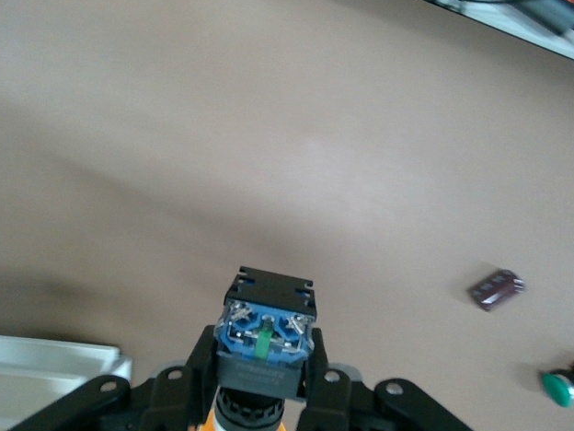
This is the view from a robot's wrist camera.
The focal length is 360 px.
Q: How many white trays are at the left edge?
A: One
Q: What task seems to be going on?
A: Handling or sorting small electrical parts
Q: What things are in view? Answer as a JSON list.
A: ["black gripper", "blue and black switch-like part", "small dark cylindrical part", "round green-topped part", "white tray", "pale tabletop"]
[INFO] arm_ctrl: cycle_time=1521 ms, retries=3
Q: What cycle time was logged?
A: 1521 ms
Q: From where this photo was taken, how far away is point (40, 235)? Answer in centimetres. Digits only.
A: 46.6
